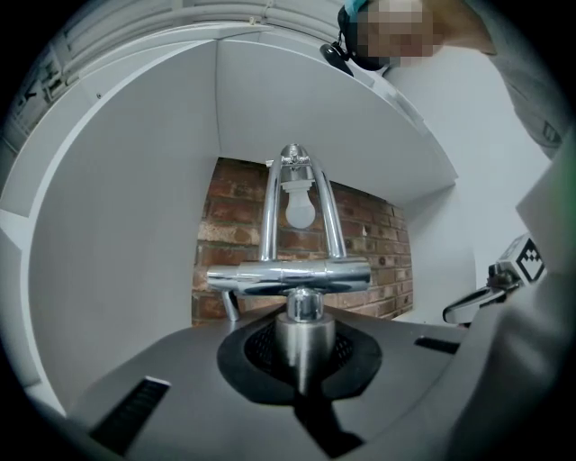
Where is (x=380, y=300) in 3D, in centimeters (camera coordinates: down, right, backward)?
(24.8, 32.7, -40.8)

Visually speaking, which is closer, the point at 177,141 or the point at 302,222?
the point at 177,141

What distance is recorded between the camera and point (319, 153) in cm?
27.3

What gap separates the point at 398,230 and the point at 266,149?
630 mm

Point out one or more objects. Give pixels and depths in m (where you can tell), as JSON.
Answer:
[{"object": "bare bulb", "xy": [299, 205], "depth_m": 0.175}, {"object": "chrome desk lamp", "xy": [302, 271]}]

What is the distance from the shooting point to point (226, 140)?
0.766ft

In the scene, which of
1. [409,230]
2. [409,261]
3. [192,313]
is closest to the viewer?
[192,313]

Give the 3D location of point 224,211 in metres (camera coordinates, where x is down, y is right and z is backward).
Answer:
(-0.052, -0.163, -0.318)

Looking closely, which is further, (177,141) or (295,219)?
(295,219)

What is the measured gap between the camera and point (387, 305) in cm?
41.4

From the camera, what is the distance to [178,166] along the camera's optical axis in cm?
11.8

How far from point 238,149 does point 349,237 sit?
40.0 centimetres

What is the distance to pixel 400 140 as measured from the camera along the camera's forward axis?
203 millimetres

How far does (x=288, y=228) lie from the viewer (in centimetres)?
36.1

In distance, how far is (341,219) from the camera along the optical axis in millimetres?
426

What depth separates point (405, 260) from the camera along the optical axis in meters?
0.504

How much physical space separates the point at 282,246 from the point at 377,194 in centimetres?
37.5

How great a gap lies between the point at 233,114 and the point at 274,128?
7.8 cm
